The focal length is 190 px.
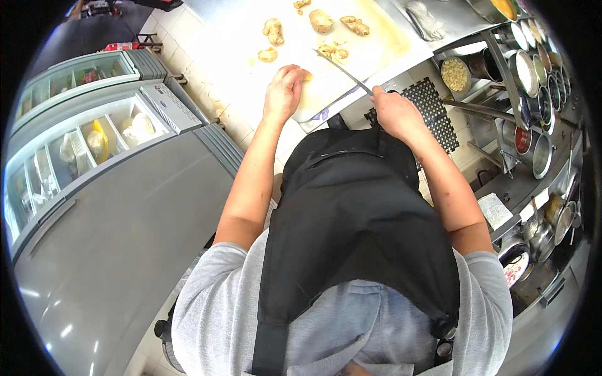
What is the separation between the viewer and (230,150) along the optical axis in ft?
3.709

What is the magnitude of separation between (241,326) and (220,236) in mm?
225

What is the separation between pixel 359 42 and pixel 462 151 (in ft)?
4.428

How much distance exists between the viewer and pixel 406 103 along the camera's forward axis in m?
0.291

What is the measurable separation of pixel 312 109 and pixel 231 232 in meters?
0.348

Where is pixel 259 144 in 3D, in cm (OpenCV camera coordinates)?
(-9.0, -11.0, 39.9)

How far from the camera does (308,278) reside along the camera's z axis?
0.188 metres

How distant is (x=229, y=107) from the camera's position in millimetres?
1347

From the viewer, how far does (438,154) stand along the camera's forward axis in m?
0.273

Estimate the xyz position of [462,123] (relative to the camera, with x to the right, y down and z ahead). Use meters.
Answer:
(1.229, -0.549, 1.005)

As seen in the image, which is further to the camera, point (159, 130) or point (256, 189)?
point (159, 130)

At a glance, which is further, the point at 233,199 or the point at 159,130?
the point at 159,130

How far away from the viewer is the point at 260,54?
0.366 metres

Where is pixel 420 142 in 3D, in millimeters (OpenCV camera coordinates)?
(208, -93, 280)

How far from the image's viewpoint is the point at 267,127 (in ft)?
1.289

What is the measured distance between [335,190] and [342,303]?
0.156 m

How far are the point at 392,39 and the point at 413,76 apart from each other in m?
0.946

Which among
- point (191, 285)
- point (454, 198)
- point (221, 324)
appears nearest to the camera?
point (221, 324)

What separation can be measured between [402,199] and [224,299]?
275 millimetres

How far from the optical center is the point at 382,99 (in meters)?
0.306

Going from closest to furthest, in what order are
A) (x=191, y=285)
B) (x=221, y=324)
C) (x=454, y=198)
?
(x=221, y=324)
(x=191, y=285)
(x=454, y=198)

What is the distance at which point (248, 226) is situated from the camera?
14.59 inches
